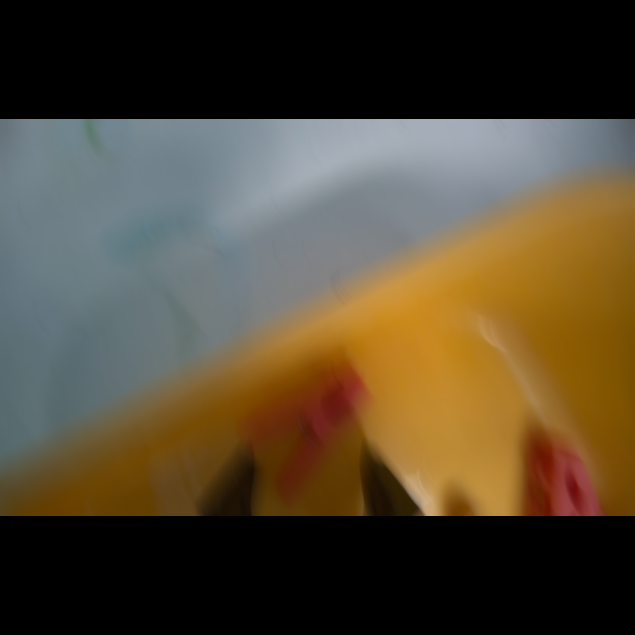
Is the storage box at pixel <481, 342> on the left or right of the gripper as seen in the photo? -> Right.
